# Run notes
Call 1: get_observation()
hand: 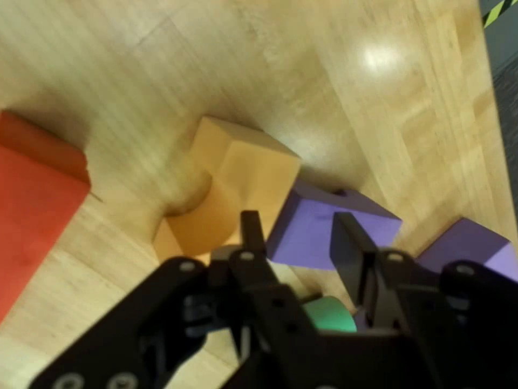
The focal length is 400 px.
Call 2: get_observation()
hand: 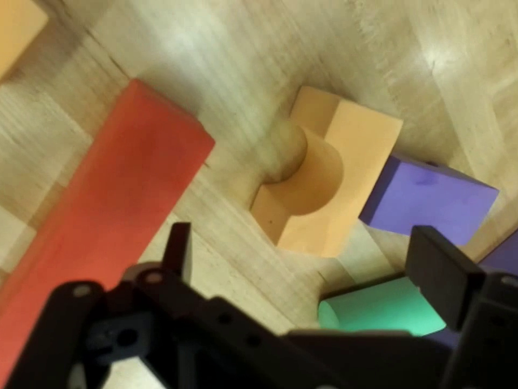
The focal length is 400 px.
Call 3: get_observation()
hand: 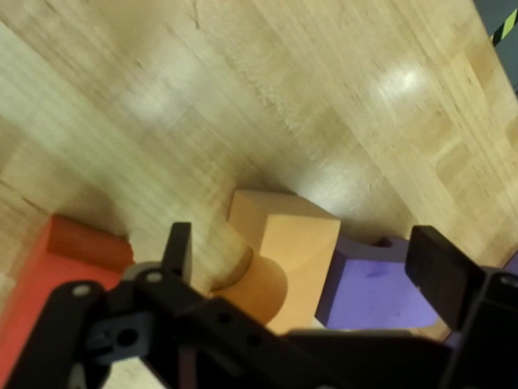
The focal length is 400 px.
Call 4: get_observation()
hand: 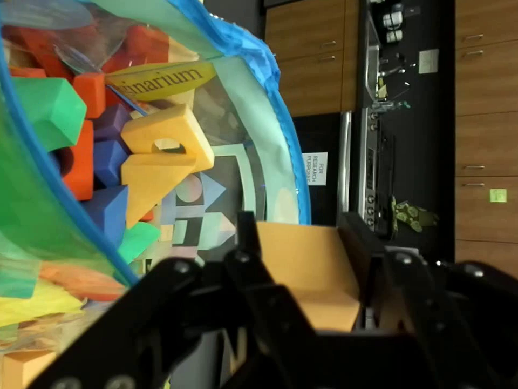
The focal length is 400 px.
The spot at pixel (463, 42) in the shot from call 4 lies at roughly 2505 mm from the camera.
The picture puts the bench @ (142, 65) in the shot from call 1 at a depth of 164 mm.
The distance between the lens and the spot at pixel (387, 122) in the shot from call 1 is 240 mm.
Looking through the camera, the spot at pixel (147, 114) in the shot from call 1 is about 174 mm away.
